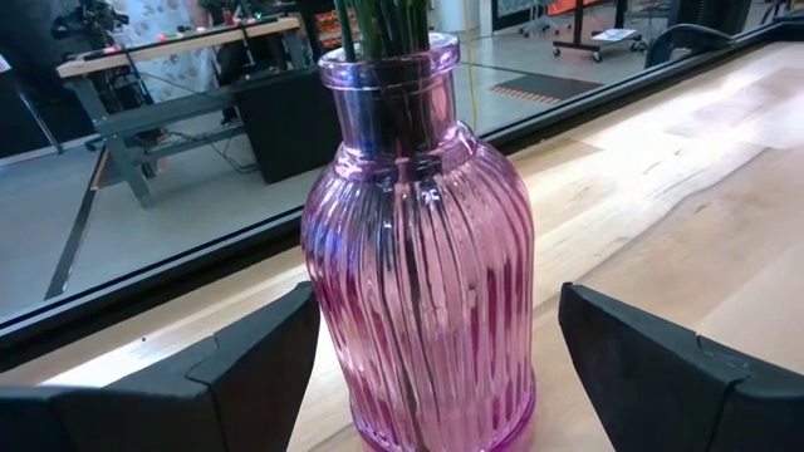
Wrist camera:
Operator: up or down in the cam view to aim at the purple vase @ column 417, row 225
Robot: Up.
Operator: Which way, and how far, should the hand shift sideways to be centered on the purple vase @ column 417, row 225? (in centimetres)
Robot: Left by 0.7 cm.
